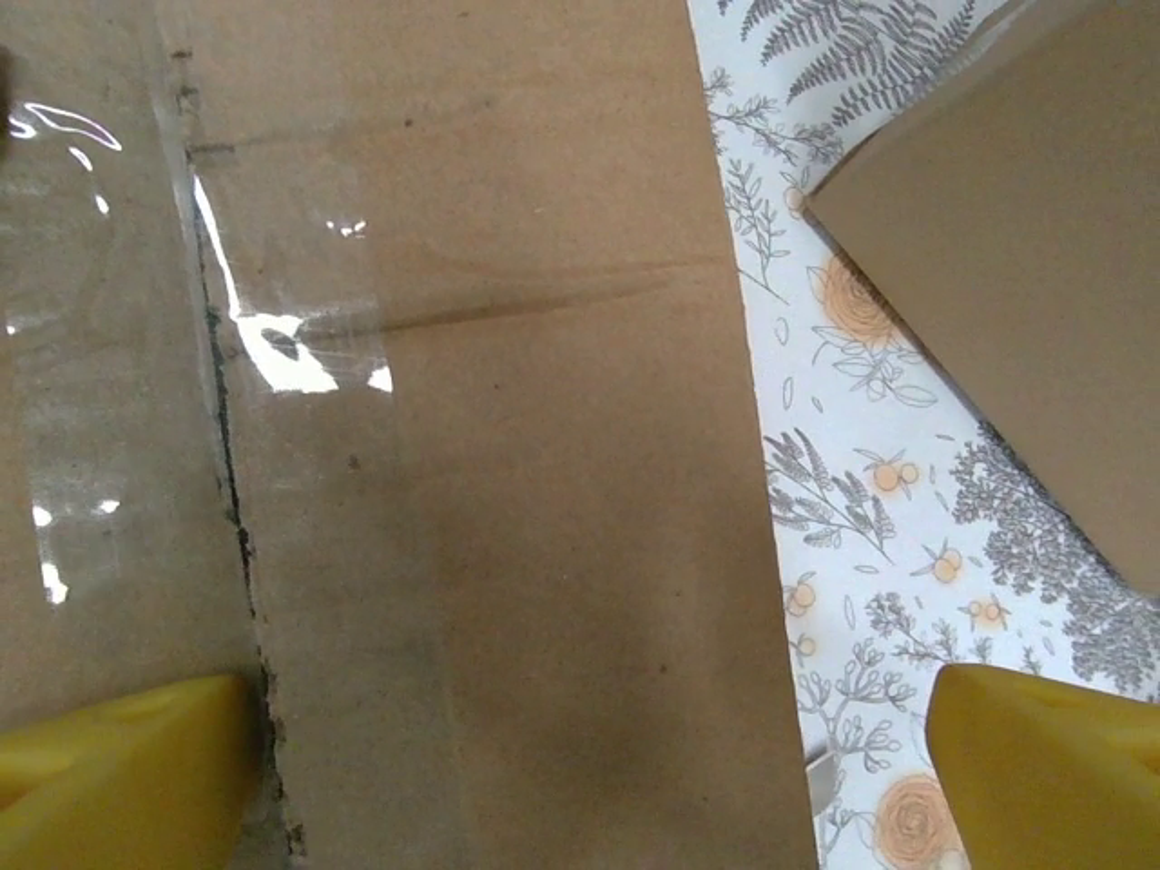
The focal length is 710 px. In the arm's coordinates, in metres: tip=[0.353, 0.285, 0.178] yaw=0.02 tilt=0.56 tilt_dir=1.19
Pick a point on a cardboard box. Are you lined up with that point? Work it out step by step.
Cardboard box: pixel (997, 209)
Spot straight below the gripper: (594, 704)
Gap right in the picture ≈ 0.153 m
Gap up in the picture ≈ 0.112 m
Picture right, in the arm's axes = (cos(yaw), sin(yaw)) = (cos(0.02), sin(0.02)) = (1.000, 0.020)
Picture up, in the arm's axes = (-sin(yaw), cos(yaw)) = (-0.020, 1.000)
Move = gap right × picture right + gap up × picture up = 0.153 × (1.000, 0.020) + 0.112 × (-0.020, 1.000) = (0.151, 0.115) m
Target = tip + move = (0.353, 0.285) + (0.151, 0.115) = (0.504, 0.400) m
Length of the move = √(0.151² + 0.115²) = 0.190 m
Lined up (within 0.02 m)? 0.190 ≥ 0.02, so no
